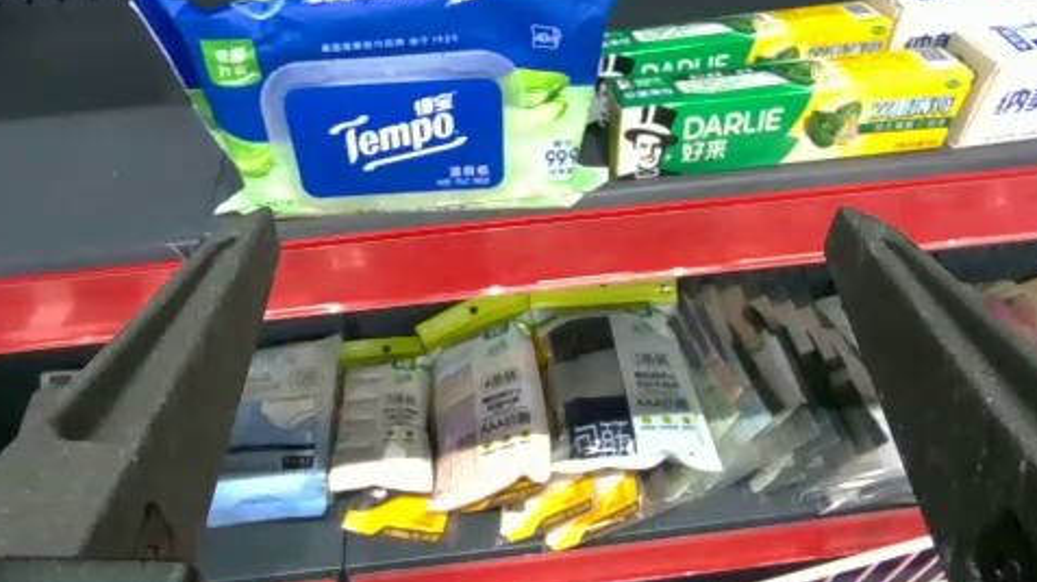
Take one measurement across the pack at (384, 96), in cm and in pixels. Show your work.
True span ≈ 18.9 cm
Edges: (195, 106), (594, 85)
Span in the image = √((594 - 195)² + (106 - 85)²) = 400 px
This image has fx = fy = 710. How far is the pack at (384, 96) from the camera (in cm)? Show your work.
Depth = focal length · true span / span in the image = 710 · 18.9 / 400 = 33.5 cm
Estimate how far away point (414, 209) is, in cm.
37.0
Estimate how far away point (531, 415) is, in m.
0.675
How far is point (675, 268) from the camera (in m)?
0.419
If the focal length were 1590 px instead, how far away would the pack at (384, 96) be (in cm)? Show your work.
Depth = focal length · true span / span in the image = 1590 · 18.9 / 400 = 75.1 cm
